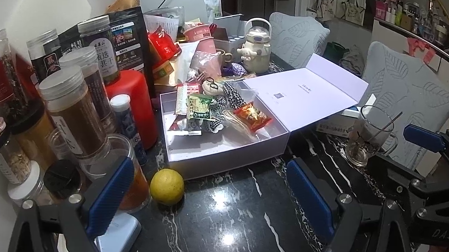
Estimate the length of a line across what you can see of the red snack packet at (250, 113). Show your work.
Actual span ≈ 6.1 cm
Endpoints: (242, 105), (263, 126)
Span in pixels = √((263 − 242)² + (126 − 105)²) = 30 px
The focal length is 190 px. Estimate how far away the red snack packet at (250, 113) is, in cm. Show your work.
Depth = focal length × actual span ÷ span in pixels = 190 × 6.1 ÷ 30 = 38.6 cm
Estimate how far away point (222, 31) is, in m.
0.66
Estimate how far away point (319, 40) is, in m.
0.60
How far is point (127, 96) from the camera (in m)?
0.28
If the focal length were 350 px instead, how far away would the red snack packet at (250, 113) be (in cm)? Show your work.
Depth = focal length × actual span ÷ span in pixels = 350 × 6.1 ÷ 30 = 71.2 cm
